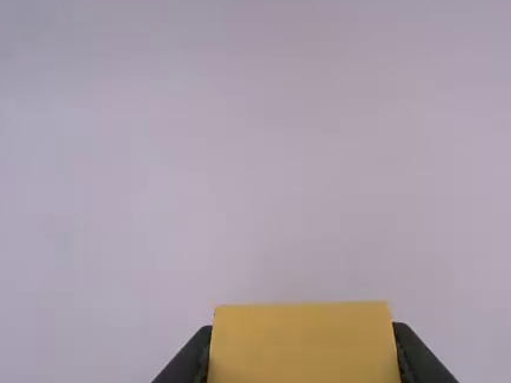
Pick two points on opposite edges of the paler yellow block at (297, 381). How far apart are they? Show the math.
Real size ~ 3.2 cm
Edges: (208, 381), (399, 381)
Apparent size = 399 - 208 = 191 px
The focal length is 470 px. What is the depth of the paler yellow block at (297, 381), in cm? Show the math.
Distance = focal length * real size / apparent size = 470 * 3.2 / 191 = 7.9 cm
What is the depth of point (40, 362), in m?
0.227
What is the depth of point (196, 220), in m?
0.249
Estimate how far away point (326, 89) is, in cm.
27.3
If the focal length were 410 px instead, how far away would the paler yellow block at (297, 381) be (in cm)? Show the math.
Distance = focal length * real size / apparent size = 410 * 3.2 / 191 = 6.9 cm
